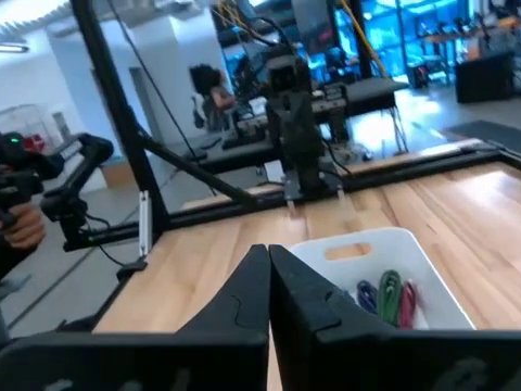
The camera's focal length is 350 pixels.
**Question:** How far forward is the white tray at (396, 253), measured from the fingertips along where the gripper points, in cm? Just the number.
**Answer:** 25.1

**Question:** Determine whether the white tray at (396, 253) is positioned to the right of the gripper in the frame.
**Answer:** yes

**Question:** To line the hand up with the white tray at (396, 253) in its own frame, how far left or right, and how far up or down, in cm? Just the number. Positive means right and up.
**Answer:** 16.9, -14.0

